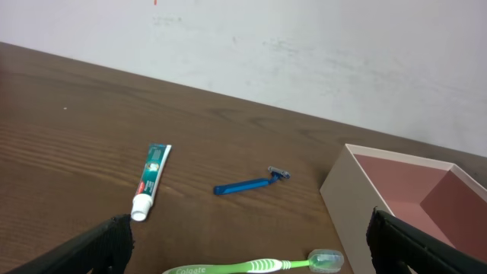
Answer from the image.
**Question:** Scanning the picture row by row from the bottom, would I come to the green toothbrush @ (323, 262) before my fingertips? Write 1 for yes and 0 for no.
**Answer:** 1

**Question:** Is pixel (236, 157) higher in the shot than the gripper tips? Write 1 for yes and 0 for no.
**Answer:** 1

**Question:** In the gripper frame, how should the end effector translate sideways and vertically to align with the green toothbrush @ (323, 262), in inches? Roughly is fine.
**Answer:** 3 in to the right, 7 in down

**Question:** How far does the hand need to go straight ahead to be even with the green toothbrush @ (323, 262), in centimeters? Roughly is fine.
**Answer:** 11 cm

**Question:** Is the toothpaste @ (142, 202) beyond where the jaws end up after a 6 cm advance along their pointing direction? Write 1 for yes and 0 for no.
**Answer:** 1

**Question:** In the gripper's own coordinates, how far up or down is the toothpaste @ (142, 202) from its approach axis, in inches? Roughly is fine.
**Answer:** 4 in down

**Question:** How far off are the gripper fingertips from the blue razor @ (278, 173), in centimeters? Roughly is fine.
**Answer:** 30 cm

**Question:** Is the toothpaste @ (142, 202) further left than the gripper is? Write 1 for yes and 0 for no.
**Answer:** 1

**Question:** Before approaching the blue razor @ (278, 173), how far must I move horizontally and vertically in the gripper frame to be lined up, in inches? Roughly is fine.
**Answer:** 2 in to the right, 6 in down

